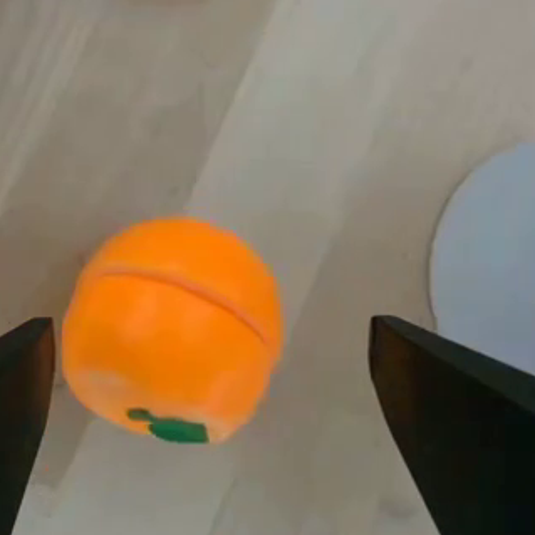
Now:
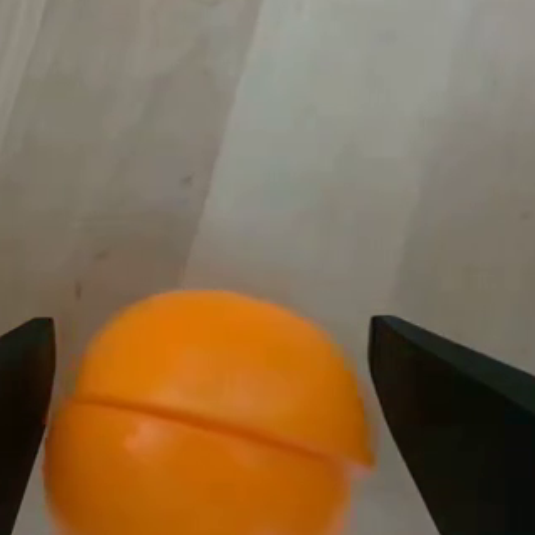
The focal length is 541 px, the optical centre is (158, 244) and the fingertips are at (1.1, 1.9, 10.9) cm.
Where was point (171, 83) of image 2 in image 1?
[172, 117]
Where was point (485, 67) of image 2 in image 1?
[395, 141]
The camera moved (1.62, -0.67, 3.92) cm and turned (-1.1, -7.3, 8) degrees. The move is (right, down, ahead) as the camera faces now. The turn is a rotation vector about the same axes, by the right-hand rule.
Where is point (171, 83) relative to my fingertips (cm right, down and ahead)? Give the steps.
Match in image 1: (172, 117)
Lens distortion: small
With the camera's turn undone = (172, 117) rotated by (1.1, 7.3, -8) degrees = (223, 99)
Disparity in x = 223 - 171 = 52 px
Pixels from centre = 223 - 158 = 65 px
Depth = (focal length * move right - pixels from centre * move ahead) / disparity = (541 * 1.62 - 65 * 3.92) / 52 = (876.42 - 254.8) / 52 = 621.62 / 52 = 12.0 cm
Right of the camera = (x - centre x) * depth / focal length = (171 - 158) * 12.0 / 541 = 0.3 cm
Down from the camera = (y - centre y) * depth / focal length = (83 - 244) * 12.0 / 541 = -3.6 cm
Offset = (right, down, depth) - fingertips = (0.3, -3.6, 12.0) - (1.1, 1.9, 10.9) = (-0.8, -5.5, 1.1) cm
Between the fingers? no
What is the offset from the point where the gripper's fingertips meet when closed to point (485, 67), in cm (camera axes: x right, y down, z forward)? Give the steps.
Match in image 1: (395, 141)
Lens distortion: small, but the shift is too small to rely on once the turn is undone
Depth by eye ~ 12.7 cm
Right of the camera = (x - centre x) * depth / focal length = (485 - 158) * 12.7 / 541 = 7.7 cm
Down from the camera = (y - centre y) * depth / focal length = (67 - 244) * 12.7 / 541 = -4.2 cm
Offset = (right, down, depth) - fingertips = (7.7, -4.2, 12.7) - (1.1, 1.9, 10.9) = (6.6, -6.1, 1.8) cm
Between the fingers? no
